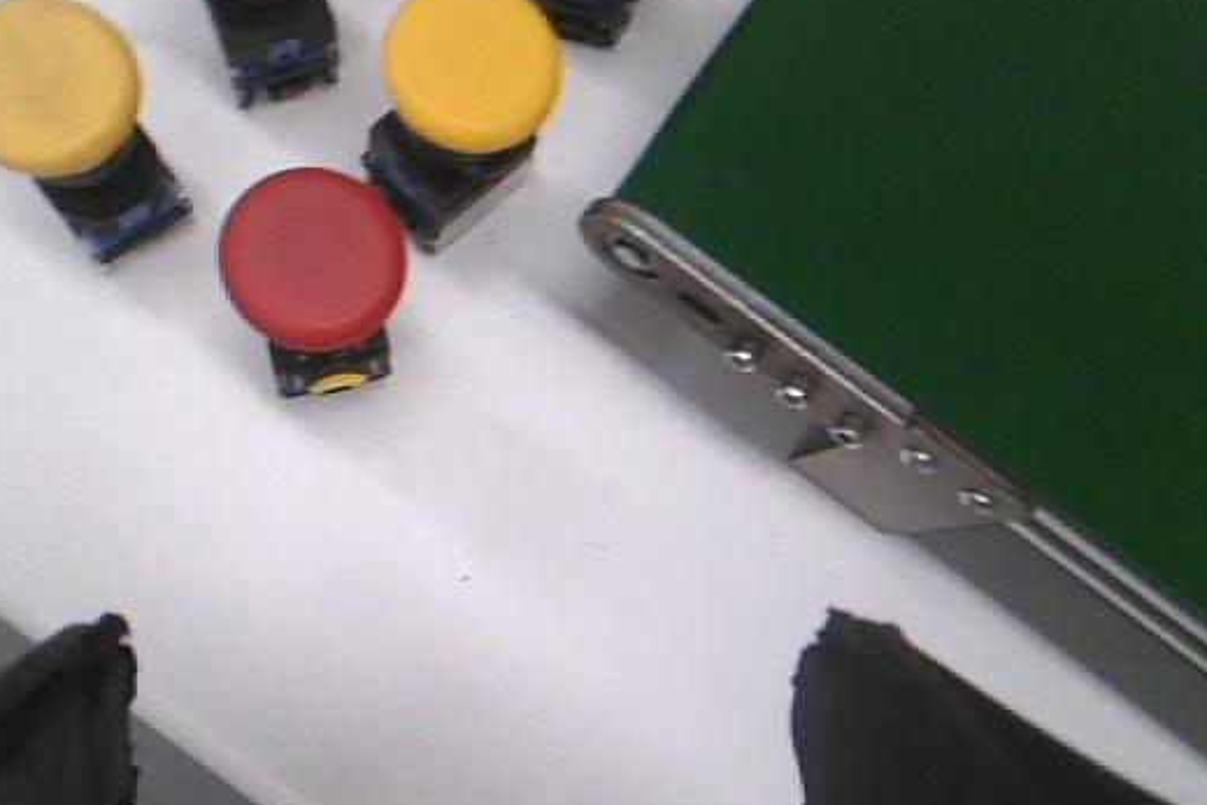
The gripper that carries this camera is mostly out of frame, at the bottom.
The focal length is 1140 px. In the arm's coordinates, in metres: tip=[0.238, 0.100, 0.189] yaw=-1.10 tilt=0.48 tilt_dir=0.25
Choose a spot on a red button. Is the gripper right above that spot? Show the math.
Red button: at (310, 240)
Where the gripper would land: (369, 641)
Offset right in the picture ≈ -0.020 m
Offset up in the picture ≈ 0.084 m
Picture right, in the arm's axes = (cos(yaw), sin(yaw)) = (cos(-1.10), sin(-1.10)) = (0.454, -0.891)
Picture up, in the arm's axes = (-sin(yaw), cos(yaw)) = (0.891, 0.454)
Move = offset right * picture right + offset up * picture up = -0.020 * (0.454, -0.891) + 0.084 * (0.891, 0.454) = (0.066, 0.056) m
Goal = tip + move = (0.238, 0.100) + (0.066, 0.056) = (0.304, 0.156) m
Length of the move = sqrt(0.066^2 + 0.056^2) = 0.087 m
Lined up (within 0.02 m)? 0.087 >= 0.02, so no
